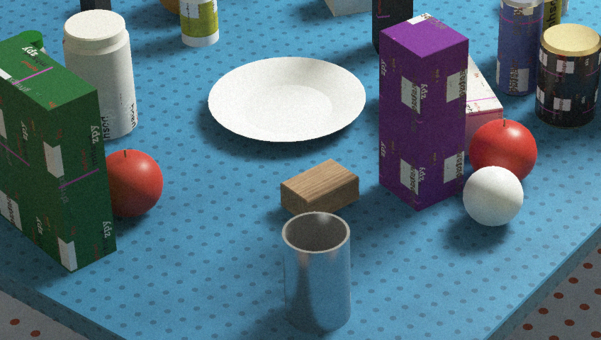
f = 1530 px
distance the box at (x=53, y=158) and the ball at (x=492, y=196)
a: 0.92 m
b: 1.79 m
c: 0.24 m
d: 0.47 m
d: 0.47 m
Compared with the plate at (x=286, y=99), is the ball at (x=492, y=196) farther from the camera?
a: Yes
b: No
b: No
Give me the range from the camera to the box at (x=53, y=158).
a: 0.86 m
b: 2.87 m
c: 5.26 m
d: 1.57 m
d: 1.57 m
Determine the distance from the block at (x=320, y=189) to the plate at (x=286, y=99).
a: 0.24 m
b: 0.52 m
a: 0.24 m
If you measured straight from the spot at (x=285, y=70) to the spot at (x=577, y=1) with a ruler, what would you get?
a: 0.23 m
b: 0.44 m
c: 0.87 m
b: 0.44 m
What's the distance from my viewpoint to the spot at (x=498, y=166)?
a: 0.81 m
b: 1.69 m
b: 1.69 m
